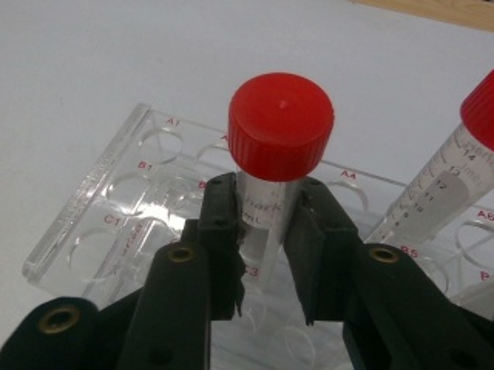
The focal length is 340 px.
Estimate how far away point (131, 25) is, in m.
0.29
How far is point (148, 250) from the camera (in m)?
0.11
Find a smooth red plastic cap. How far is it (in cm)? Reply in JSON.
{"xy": [281, 107], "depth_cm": 5.7}
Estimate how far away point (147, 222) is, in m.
0.11
